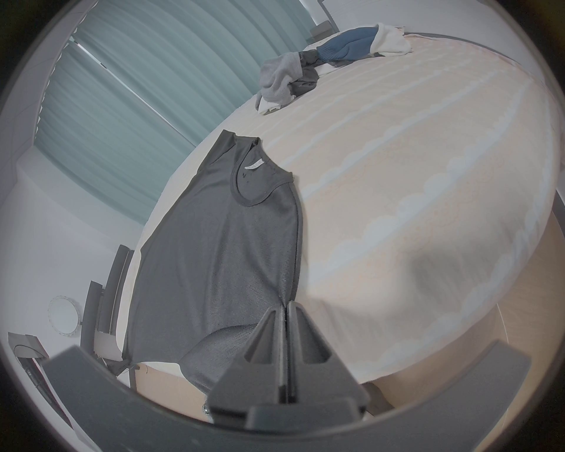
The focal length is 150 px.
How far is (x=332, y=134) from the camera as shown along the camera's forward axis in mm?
174

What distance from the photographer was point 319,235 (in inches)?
4.79

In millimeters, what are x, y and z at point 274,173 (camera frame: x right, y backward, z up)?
(-10, -194, 70)

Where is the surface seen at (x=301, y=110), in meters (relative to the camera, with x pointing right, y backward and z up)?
(0.040, -0.268, 0.240)

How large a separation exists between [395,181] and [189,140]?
1.848m

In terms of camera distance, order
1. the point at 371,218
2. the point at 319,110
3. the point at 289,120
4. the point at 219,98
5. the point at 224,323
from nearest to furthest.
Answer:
1. the point at 371,218
2. the point at 224,323
3. the point at 319,110
4. the point at 289,120
5. the point at 219,98

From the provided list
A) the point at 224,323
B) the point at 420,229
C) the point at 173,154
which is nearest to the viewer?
the point at 420,229

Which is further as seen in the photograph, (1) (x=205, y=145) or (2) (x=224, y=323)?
(1) (x=205, y=145)

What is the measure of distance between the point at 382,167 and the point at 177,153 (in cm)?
192.6

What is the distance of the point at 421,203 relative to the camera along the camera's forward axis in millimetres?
83

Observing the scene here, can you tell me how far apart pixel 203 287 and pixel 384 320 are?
18.5 centimetres

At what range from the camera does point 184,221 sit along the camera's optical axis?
11.99 inches

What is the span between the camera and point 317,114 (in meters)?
0.223

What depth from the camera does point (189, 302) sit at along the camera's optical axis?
0.554 ft

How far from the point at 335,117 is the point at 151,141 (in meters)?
1.922

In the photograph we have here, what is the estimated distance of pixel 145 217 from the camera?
73.26 inches

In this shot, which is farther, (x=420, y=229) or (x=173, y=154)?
(x=173, y=154)

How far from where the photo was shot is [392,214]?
0.094m

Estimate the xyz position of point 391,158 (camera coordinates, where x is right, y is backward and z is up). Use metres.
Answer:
(0.098, -0.112, 0.060)

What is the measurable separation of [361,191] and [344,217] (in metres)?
0.028

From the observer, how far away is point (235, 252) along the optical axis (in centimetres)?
15.9

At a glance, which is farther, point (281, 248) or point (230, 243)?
point (230, 243)

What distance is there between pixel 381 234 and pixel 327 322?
0.230ft
